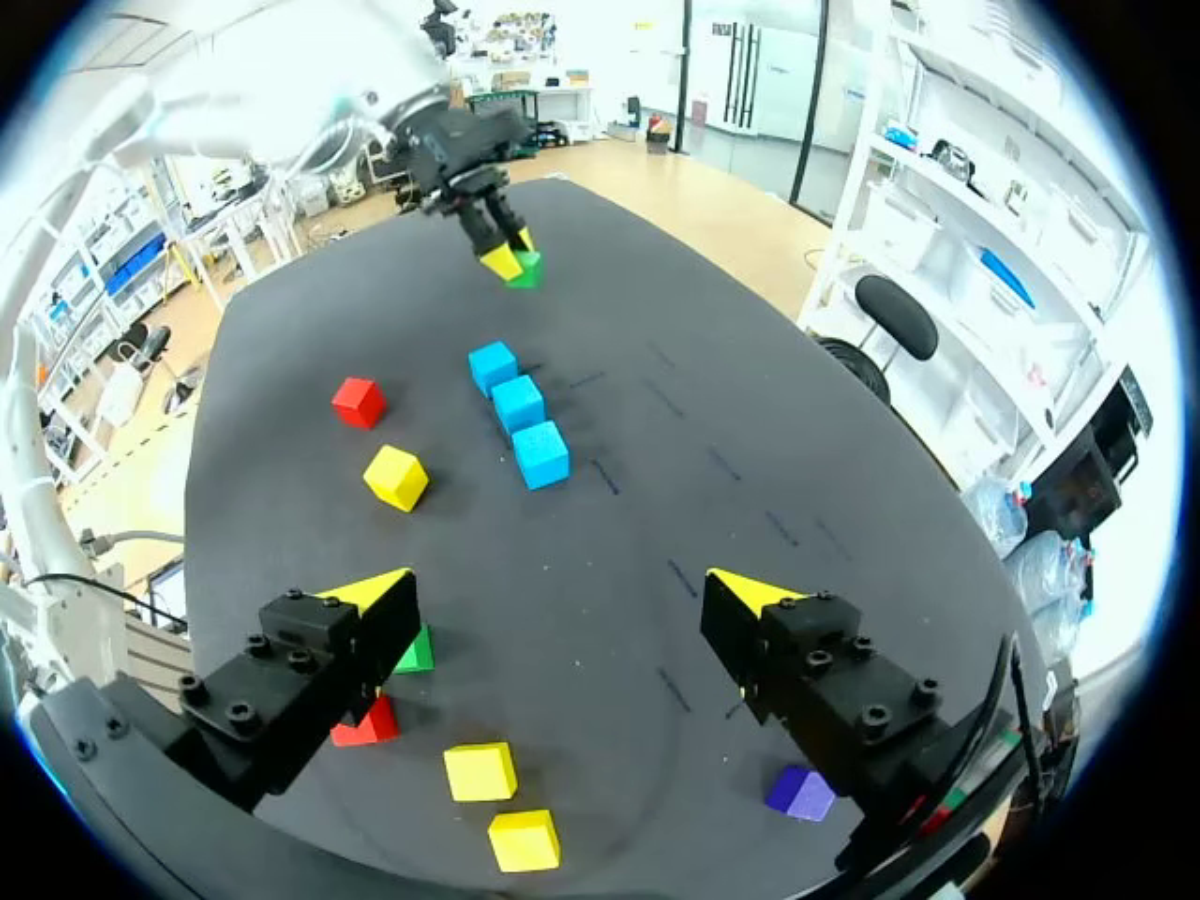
Q: Suppose the image were accidentally flipped horizontally. Would the blue cube seen at 544,458 then show up to the right or left of the red cube seen at 360,404?
A: left
Q: After a 180-degree roll of the camera about its lens axis, is the red cube seen at 360,404 pictured to the right or left of the blue cube seen at 544,458?
A: right
